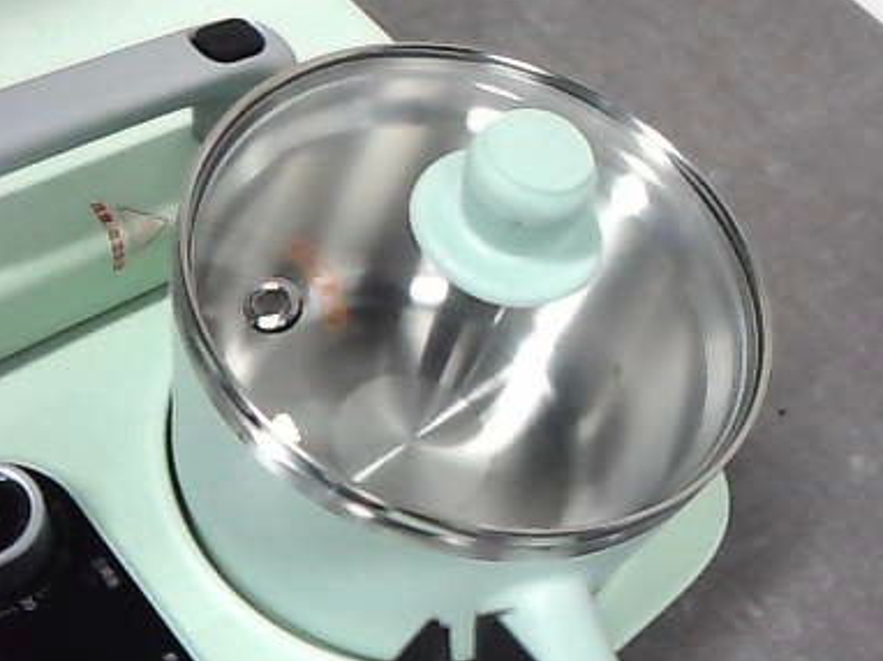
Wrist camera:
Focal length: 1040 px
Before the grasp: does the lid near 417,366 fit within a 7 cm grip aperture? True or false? False
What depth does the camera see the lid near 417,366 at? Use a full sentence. The distance between the camera and the lid near 417,366 comes out to 33.6 cm.
